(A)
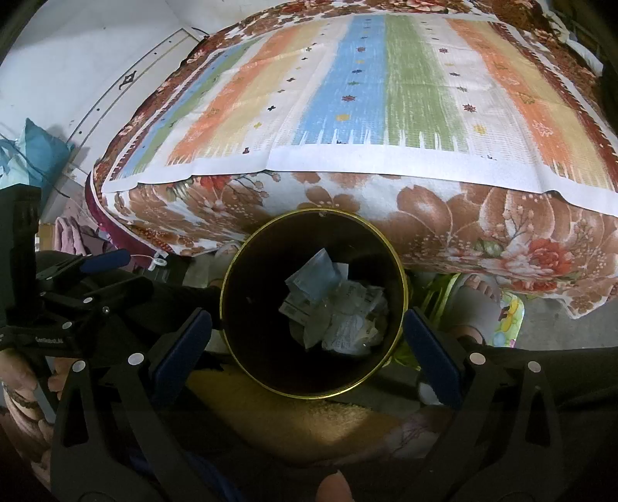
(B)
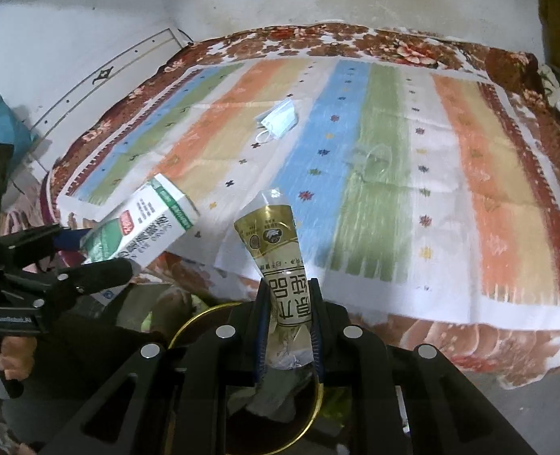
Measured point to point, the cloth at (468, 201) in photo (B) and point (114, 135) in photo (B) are 1047 millimetres apart.
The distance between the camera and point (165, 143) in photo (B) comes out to 576 millimetres.
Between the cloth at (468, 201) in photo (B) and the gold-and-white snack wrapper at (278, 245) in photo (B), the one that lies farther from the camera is the cloth.
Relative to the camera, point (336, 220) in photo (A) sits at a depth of 318 millimetres.
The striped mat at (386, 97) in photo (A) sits 293 millimetres from the camera.
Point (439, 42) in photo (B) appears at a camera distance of 668 millimetres.
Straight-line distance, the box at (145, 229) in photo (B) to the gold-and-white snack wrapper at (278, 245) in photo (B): 94 millimetres.
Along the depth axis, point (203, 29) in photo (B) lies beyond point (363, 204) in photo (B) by 740 millimetres.
